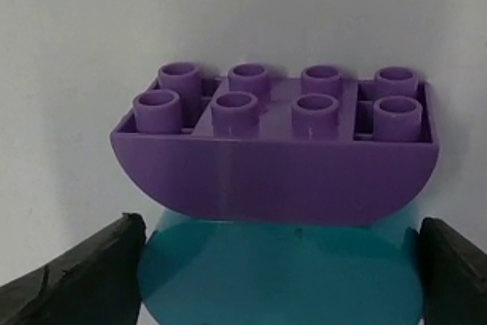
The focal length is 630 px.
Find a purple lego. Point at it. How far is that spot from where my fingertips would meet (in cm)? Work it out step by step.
Where the fingertips would meet: at (280, 230), depth ≈ 14.9 cm
Purple lego: at (249, 146), depth ≈ 11.9 cm
Ahead = object depth - fingertip depth = 11.9 - 14.9 = -3.0 cm
Right of the fingertips ≈ -0.5 cm
Down from the fingertips ≈ -2.0 cm
Straight-line distance = sqrt(ahead^2 + right^2 + down^2) = sqrt((-3.0)^2 + (-0.5)^2 + (-2.0)^2) = 3.6 cm
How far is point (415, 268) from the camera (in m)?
0.132
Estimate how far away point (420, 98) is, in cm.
14.0
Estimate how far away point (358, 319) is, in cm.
13.8
